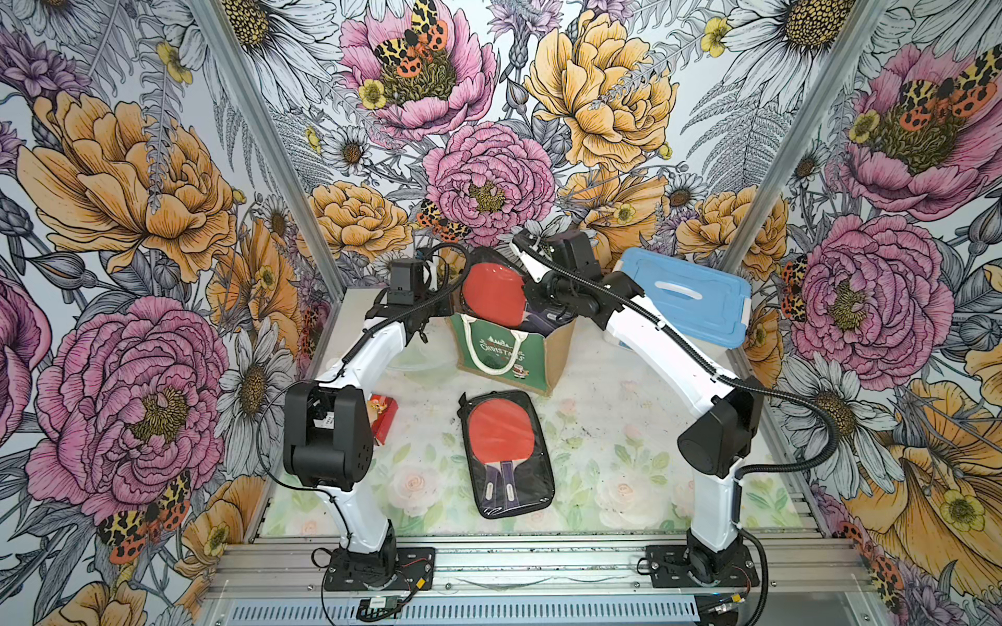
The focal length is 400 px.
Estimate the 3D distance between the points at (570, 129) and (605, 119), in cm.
7.9
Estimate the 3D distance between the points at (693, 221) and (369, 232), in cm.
91.2
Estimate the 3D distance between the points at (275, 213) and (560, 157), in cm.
69.9
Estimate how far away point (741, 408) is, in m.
0.539
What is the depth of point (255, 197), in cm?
87.8
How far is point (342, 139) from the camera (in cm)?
92.6
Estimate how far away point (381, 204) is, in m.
1.061
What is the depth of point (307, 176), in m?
0.990
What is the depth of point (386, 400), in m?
0.941
